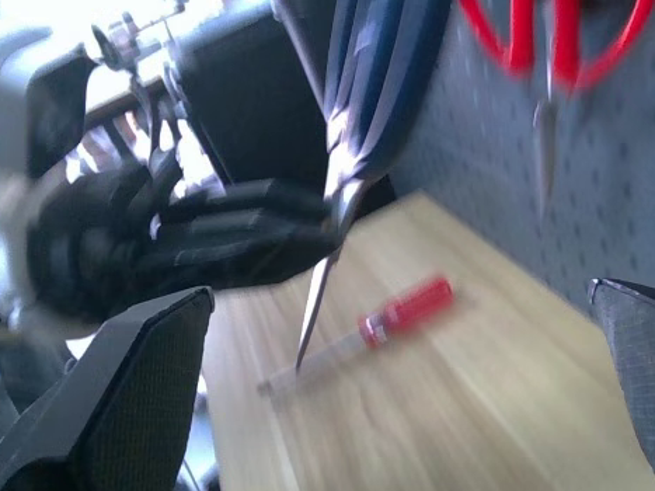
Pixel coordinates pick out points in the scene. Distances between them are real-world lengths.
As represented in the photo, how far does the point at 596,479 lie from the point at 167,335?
0.954ft

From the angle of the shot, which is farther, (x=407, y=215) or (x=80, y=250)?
(x=407, y=215)

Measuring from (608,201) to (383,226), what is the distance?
303 mm

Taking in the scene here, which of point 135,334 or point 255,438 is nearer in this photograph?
point 135,334

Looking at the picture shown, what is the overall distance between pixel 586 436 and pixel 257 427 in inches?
9.26

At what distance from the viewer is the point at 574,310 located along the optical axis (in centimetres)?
39.0

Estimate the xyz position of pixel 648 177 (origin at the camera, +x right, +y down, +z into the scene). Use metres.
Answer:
(0.154, -0.033, 0.256)

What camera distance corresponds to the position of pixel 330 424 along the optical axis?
39.6 cm

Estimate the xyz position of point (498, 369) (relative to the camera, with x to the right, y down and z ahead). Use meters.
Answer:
(0.119, 0.086, 0.375)

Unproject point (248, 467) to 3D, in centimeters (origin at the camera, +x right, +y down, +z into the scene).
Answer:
(-5.6, 16.0, 39.5)

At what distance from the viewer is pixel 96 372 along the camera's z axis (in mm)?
72

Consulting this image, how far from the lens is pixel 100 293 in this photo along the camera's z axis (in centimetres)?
20.0

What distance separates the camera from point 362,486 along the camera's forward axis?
346 millimetres

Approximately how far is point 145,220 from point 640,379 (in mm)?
169

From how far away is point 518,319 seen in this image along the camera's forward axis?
40.5cm

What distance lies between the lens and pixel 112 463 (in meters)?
0.066

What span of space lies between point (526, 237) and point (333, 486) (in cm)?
22.8

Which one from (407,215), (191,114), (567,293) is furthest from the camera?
(191,114)

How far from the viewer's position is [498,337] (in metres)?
0.398

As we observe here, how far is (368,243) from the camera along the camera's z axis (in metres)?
0.566

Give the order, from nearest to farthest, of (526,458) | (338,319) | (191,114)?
1. (526,458)
2. (338,319)
3. (191,114)

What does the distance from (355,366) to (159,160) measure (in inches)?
10.06

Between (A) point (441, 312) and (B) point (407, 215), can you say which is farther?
(B) point (407, 215)
